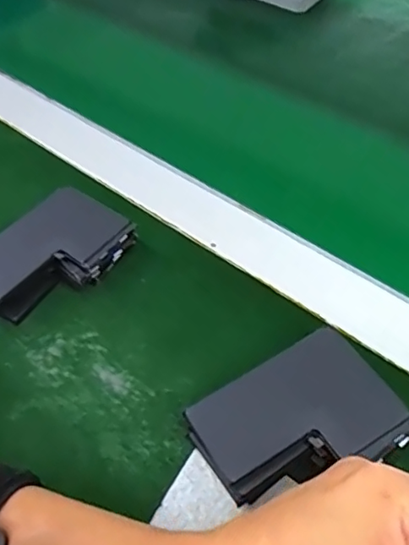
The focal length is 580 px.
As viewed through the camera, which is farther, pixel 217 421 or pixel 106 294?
pixel 106 294

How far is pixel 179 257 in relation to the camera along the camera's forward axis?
1.224 feet

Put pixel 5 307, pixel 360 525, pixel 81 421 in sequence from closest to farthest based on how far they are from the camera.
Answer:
pixel 360 525, pixel 81 421, pixel 5 307

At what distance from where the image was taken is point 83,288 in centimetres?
35.5

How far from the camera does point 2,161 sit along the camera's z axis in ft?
1.501

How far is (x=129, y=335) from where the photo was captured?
0.335 m

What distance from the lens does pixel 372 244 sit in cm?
78.1

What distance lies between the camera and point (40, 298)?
1.156 ft

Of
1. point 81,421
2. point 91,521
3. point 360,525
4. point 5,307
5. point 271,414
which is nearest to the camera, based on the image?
point 360,525

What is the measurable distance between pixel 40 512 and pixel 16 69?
692 millimetres

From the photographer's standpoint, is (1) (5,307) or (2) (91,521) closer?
(2) (91,521)

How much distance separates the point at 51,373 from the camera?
1.056ft

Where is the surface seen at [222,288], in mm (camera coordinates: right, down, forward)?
(11, 10, 353)

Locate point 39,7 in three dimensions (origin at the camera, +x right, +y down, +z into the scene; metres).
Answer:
(-0.201, -0.323, 0.703)

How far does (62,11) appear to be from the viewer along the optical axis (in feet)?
2.366

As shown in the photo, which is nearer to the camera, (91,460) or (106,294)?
(91,460)

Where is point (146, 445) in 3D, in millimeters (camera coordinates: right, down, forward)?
(-29, 86, 293)

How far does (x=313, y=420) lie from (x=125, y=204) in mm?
205

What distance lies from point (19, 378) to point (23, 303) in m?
0.047

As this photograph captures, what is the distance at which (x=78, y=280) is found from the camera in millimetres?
346

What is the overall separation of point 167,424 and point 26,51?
0.623 m

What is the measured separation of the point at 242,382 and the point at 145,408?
5.5cm
